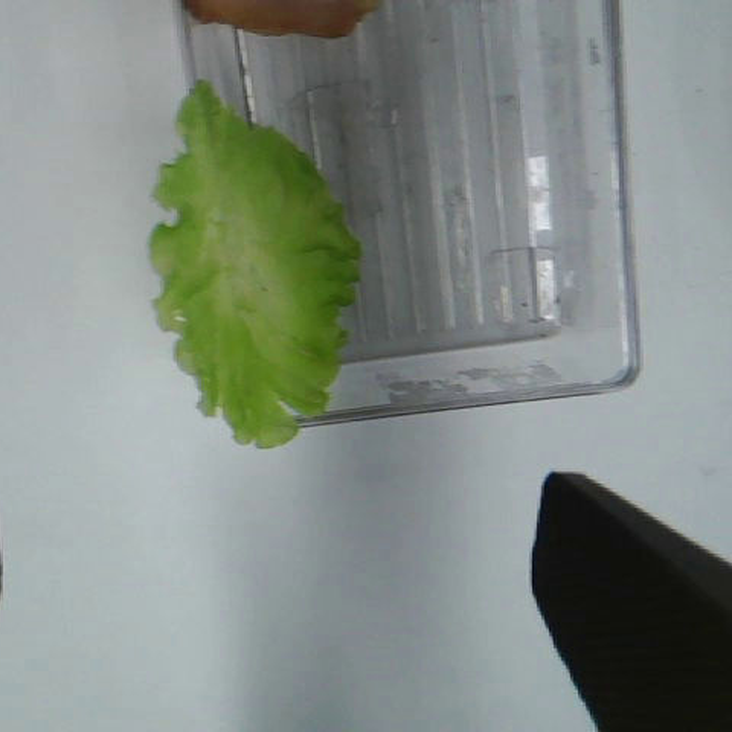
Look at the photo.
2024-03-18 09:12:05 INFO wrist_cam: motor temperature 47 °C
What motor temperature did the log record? 47 °C
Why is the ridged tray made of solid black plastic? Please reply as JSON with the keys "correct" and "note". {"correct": false, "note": "The ridged tray isn't solid black; it looks like clear, see-through plastic."}
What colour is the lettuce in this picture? The lettuce is bright green.
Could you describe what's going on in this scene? A frilly piece of lettuce lies over the edge of a clear, ridged plastic tray on a pale surface. Part of a brownish-orange item shows at the top, cut off by the edge of the photo. A dark shape, probably part of the gripper, comes in from the lower right.
